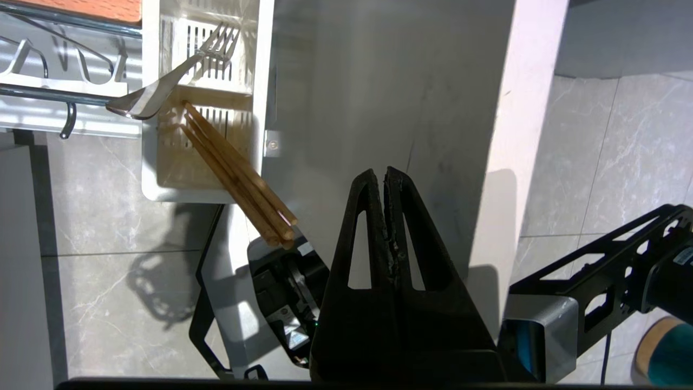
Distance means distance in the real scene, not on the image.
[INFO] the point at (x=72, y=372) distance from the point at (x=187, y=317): 11.4 inches
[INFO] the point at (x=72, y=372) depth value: 33.9 inches
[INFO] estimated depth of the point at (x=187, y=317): 37.0 inches
